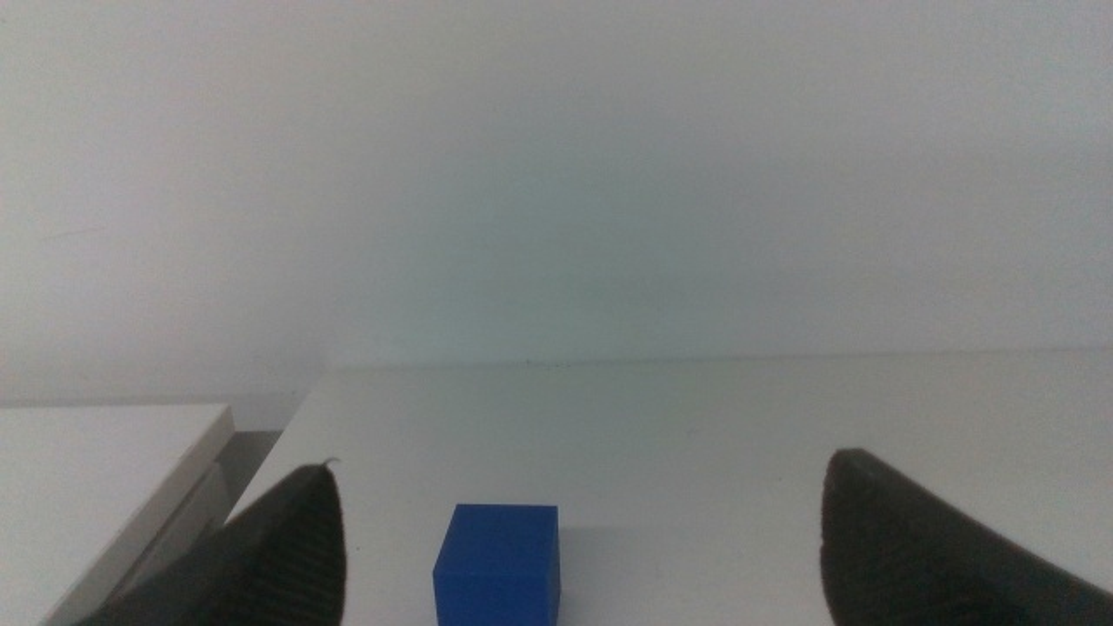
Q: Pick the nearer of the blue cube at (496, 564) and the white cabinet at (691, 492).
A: The blue cube
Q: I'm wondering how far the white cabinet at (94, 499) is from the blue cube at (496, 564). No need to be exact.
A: 293 mm
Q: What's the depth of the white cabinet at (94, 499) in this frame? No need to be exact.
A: 480 mm
